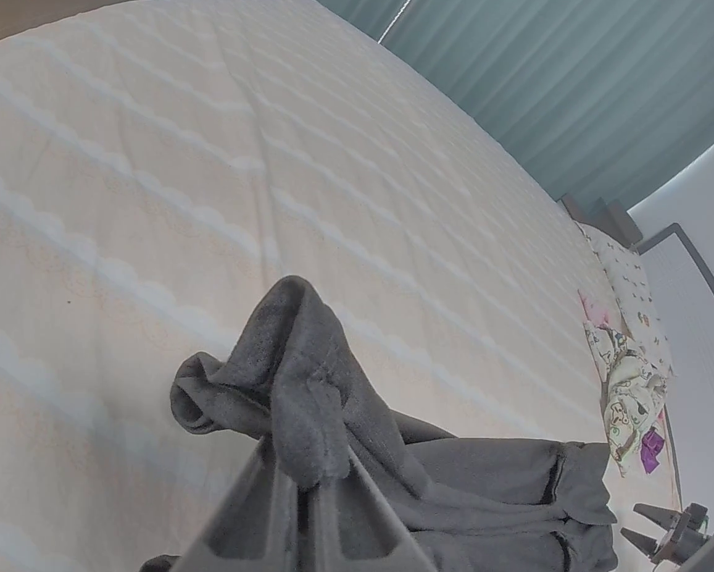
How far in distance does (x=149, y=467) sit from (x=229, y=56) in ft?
1.530

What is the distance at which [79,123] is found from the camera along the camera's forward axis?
0.175 metres

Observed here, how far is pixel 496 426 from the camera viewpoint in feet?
1.014

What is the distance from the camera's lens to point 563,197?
1726 mm

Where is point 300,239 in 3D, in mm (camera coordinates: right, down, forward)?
(-46, -39, 261)

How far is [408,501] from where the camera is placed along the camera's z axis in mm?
208

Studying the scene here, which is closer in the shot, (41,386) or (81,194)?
(41,386)

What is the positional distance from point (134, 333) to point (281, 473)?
0.435 feet

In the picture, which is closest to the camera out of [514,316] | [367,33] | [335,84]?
[514,316]

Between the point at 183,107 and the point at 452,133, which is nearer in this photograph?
the point at 183,107

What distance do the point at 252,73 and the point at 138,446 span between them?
1.422 ft

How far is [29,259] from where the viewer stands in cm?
12.1

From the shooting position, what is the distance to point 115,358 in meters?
0.136

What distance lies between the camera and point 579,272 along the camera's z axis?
3.067 feet

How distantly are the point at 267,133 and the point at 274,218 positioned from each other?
12.1cm

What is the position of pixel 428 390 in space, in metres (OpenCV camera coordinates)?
(0.062, 0.089, 0.271)

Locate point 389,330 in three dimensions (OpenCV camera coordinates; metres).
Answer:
(0.028, 0.038, 0.277)

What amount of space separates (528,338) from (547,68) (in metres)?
1.463

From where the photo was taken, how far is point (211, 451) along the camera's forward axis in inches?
5.81

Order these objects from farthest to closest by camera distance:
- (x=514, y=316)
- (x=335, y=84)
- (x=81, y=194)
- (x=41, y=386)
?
(x=335, y=84) → (x=514, y=316) → (x=81, y=194) → (x=41, y=386)

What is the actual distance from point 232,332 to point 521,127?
5.812 feet

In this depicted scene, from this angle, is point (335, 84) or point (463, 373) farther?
point (335, 84)

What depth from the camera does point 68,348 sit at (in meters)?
0.121
